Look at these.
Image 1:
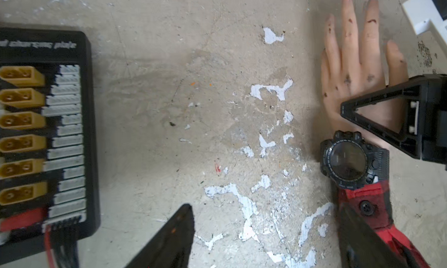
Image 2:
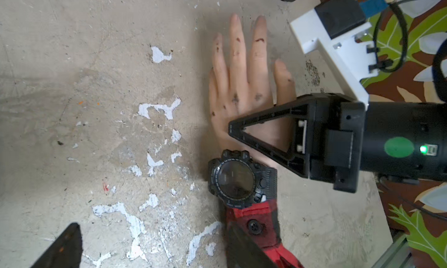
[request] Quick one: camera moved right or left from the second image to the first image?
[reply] Left
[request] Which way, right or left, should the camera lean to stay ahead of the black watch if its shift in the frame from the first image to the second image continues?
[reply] Left
